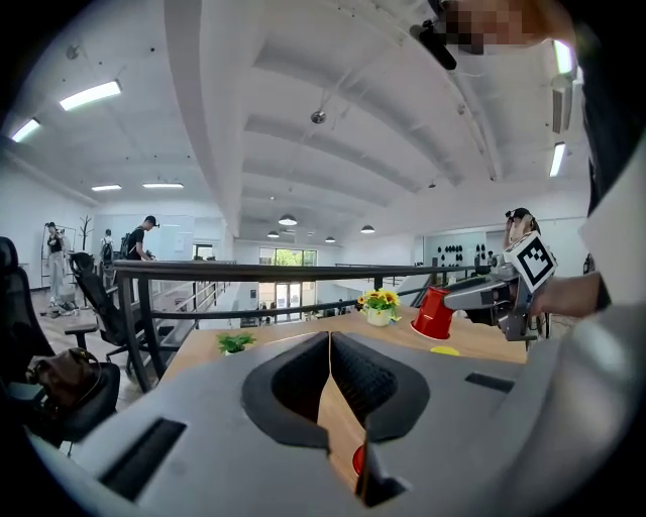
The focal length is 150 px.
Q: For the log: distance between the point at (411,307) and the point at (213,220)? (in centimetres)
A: 569.4 centimetres
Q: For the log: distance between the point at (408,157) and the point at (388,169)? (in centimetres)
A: 76.6 centimetres
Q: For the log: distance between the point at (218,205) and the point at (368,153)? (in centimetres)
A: 370.8 centimetres
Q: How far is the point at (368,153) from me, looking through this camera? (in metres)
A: 3.344 metres
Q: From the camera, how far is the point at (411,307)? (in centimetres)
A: 90.6 centimetres
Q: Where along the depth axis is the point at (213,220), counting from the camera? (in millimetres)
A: 4292 millimetres
